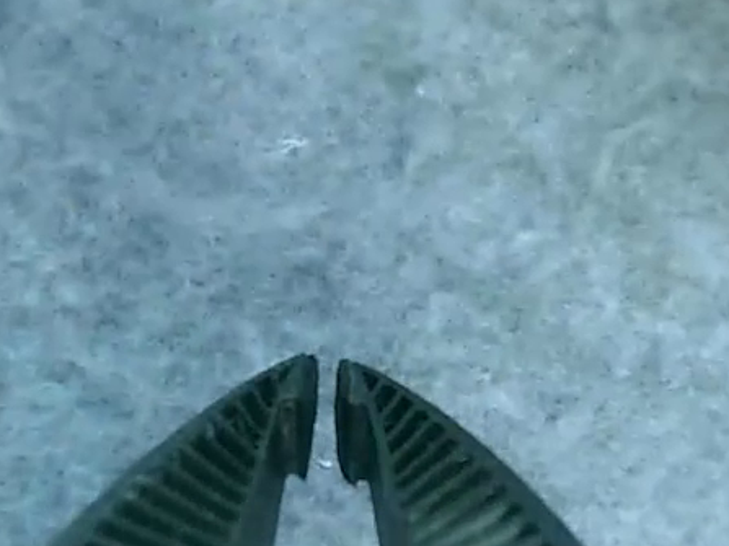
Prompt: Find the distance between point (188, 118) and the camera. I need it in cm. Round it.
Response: 14 centimeters.

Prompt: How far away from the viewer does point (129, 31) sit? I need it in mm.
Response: 146 millimeters.

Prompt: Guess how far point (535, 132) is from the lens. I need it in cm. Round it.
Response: 14 centimeters.

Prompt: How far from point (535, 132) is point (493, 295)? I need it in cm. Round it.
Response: 3 centimeters.

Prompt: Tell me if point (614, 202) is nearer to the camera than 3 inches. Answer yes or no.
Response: No.

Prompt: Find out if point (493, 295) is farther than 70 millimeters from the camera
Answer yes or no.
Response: Yes.

